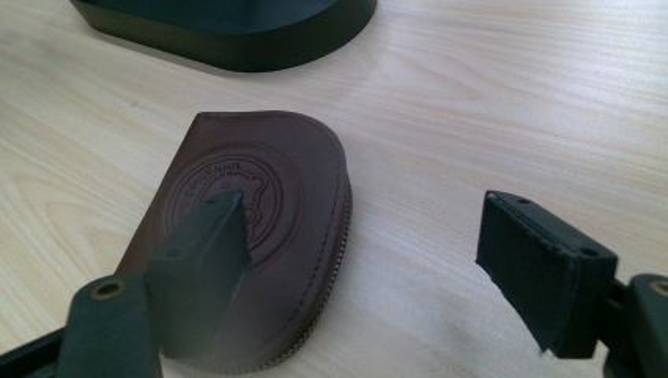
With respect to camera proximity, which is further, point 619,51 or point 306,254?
point 619,51

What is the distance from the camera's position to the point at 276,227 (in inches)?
5.32

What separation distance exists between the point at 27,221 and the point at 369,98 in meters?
0.206

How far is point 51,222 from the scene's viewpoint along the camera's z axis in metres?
0.187

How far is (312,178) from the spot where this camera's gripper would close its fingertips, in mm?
37

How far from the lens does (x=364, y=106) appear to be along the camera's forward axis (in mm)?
199

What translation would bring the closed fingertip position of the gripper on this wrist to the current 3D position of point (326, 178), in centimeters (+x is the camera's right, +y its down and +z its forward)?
(-1.2, -1.1, 3.1)

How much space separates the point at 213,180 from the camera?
0.149m

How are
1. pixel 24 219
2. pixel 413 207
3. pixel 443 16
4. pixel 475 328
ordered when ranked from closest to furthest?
pixel 475 328
pixel 413 207
pixel 24 219
pixel 443 16

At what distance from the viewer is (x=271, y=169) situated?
0.147 metres

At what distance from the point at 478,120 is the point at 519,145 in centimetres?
2.5

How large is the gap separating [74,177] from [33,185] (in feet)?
0.086

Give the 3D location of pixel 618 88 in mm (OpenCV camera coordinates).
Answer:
(151, -53, 180)

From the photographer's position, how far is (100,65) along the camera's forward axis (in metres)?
0.265

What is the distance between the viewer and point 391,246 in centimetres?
15.2

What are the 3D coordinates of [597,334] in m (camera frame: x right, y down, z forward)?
(0.053, 0.029, 0.068)

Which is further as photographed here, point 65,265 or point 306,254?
point 65,265

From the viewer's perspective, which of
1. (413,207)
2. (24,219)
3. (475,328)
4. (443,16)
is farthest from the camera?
(443,16)

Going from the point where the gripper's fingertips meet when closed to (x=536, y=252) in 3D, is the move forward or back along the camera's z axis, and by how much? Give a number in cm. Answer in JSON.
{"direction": "back", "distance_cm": 3.8}

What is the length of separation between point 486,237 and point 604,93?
0.481 feet

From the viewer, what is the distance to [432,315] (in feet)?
0.439

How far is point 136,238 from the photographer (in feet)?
0.486

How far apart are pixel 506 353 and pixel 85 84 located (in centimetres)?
31.2

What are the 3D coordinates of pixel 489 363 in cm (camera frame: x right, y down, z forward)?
(5.6, 6.3, 12.2)

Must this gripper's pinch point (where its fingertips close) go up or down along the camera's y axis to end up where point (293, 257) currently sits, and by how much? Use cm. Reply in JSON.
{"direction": "down", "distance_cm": 2.0}

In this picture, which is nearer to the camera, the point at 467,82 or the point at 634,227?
the point at 634,227
